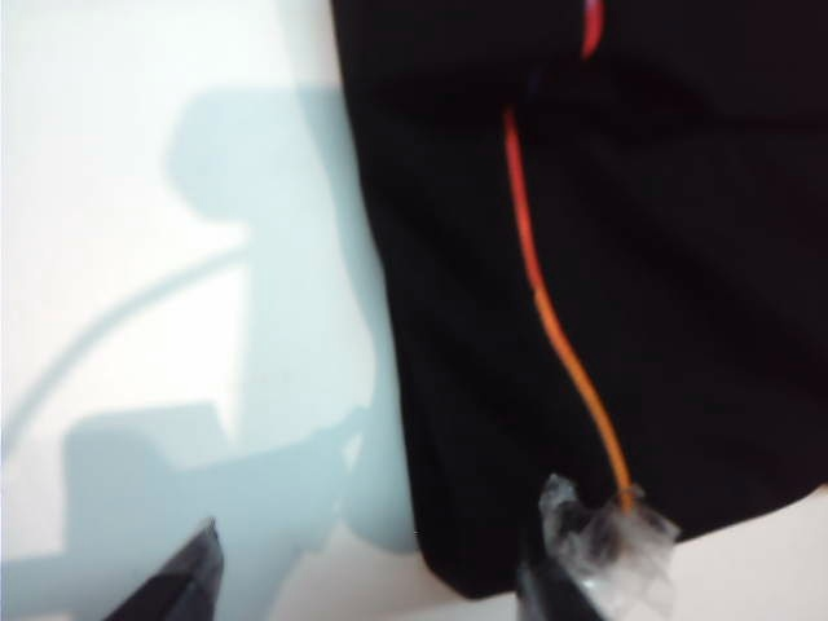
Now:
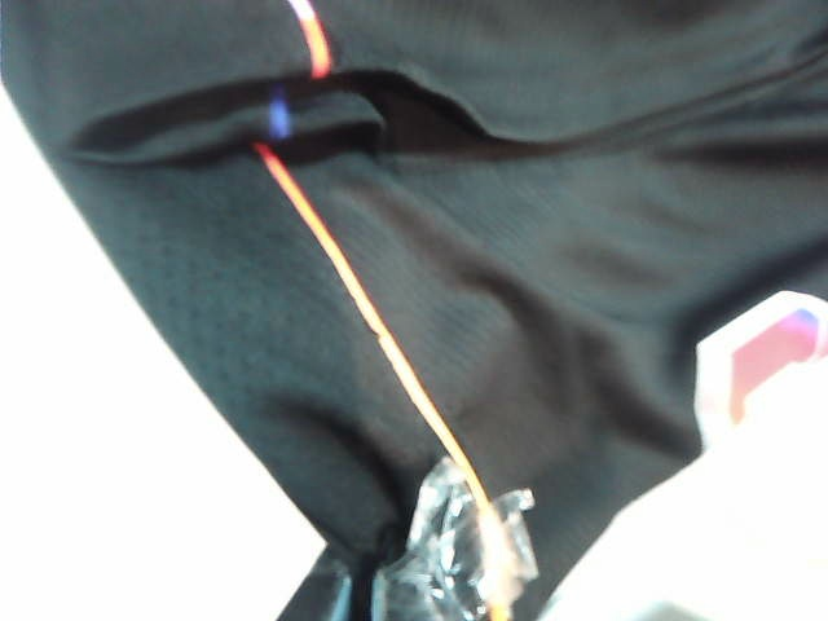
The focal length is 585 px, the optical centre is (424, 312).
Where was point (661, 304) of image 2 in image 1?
out of view
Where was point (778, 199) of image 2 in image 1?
out of view
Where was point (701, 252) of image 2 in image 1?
out of view
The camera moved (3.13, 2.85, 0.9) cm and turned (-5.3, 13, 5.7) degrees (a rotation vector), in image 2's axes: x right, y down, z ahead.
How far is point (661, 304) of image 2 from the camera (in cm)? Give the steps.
Same point in image 1: out of view, so can't triangulate
Depth by eye ≈ 20.1 cm
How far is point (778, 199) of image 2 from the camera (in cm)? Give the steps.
Same point in image 1: out of view, so can't triangulate
Depth by eye ≈ 22.5 cm
